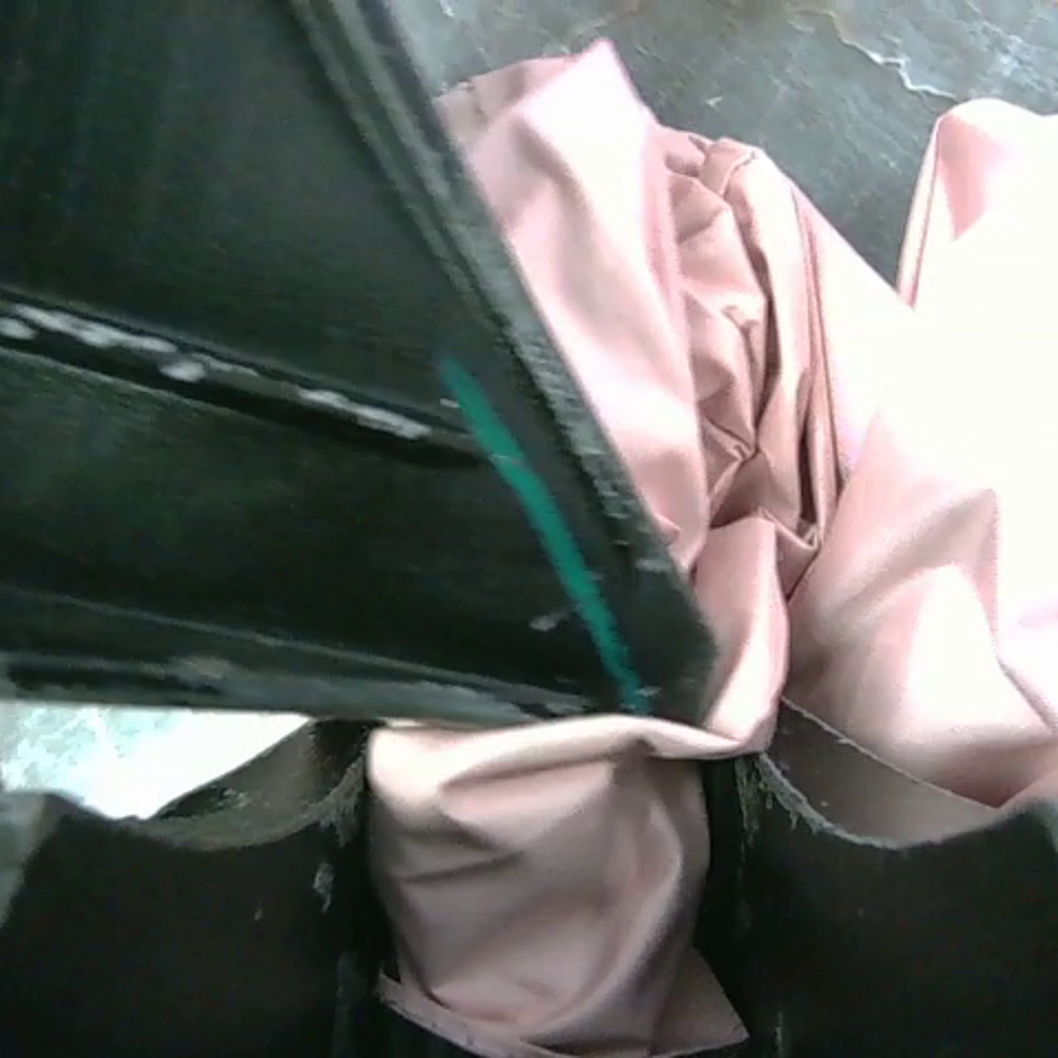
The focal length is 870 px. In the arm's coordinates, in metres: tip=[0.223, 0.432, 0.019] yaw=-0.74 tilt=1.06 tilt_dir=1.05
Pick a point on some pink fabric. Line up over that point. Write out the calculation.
Pink fabric: at (550, 835)
Where the gripper would land: (566, 636)
Error right in the picture ≈ 0.021 m
Error up in the picture ≈ -0.021 m
Picture right, in the arm's axes = (cos(yaw), sin(yaw)) = (cos(-0.74), sin(-0.74)) = (0.738, -0.674)
Picture up, in the arm's axes = (-sin(yaw), cos(yaw)) = (0.674, 0.738)
Move = error right × picture right + error up × picture up = 0.021 × (0.738, -0.674) + (-0.021) × (0.674, 0.738) = (0.001, -0.030) m
Goal = tip + move = (0.223, 0.432) + (0.001, -0.030) = (0.224, 0.402) m
Length of the move = √(0.001² + (-0.030)²) = 0.030 m
Lined up before the move (within 0.02 m)? 0.030 ≥ 0.02, so no
